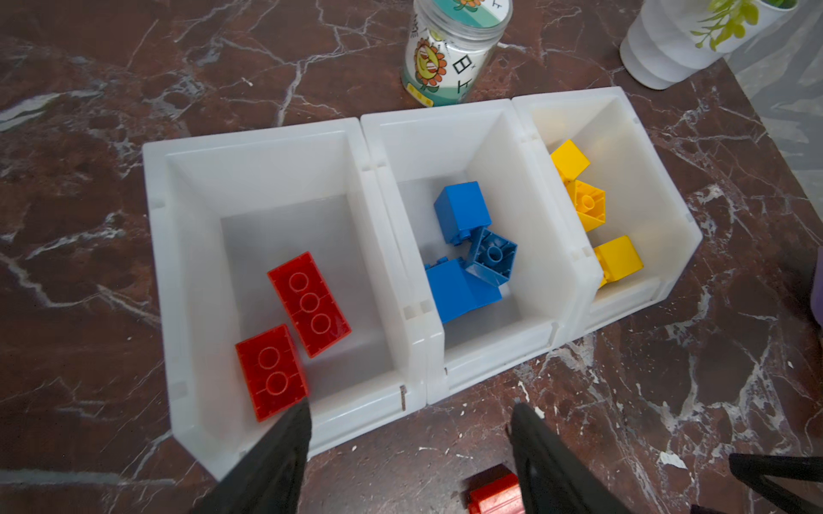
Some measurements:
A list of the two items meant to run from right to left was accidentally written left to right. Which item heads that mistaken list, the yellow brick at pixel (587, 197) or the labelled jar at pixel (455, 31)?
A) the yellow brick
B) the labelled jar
B
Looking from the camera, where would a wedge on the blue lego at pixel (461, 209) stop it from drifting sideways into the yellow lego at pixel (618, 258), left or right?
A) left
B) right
B
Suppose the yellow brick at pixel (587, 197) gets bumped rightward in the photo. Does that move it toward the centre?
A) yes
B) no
B
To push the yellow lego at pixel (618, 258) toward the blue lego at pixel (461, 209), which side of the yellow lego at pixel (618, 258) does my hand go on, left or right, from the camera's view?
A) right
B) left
A
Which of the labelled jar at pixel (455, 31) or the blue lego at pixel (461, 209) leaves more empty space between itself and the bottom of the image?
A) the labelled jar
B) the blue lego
A
